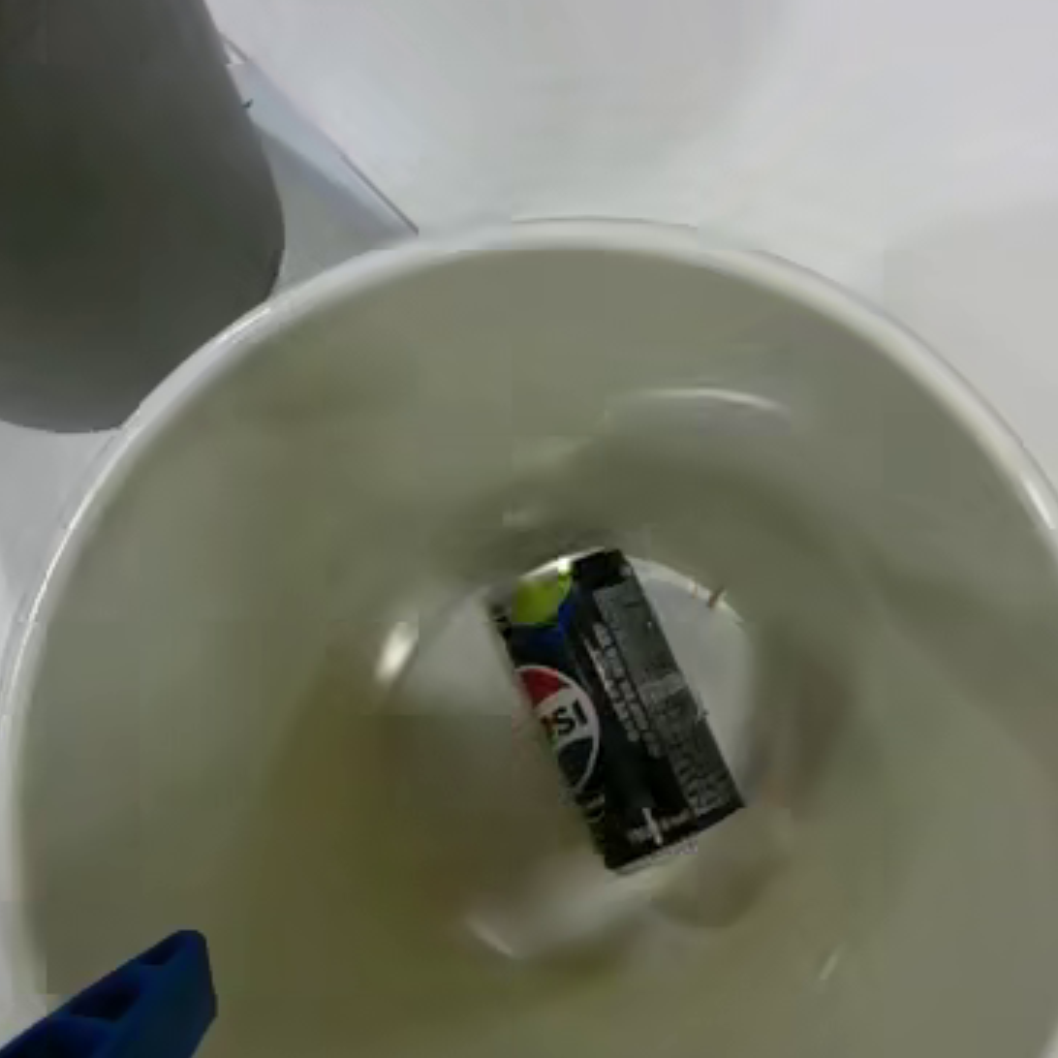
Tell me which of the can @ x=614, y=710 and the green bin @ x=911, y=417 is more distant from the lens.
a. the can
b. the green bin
a. the can
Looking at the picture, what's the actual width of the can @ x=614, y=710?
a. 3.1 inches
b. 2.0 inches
b. 2.0 inches
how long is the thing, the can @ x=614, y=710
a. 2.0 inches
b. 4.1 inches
b. 4.1 inches
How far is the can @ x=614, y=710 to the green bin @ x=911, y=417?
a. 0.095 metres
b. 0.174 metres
b. 0.174 metres
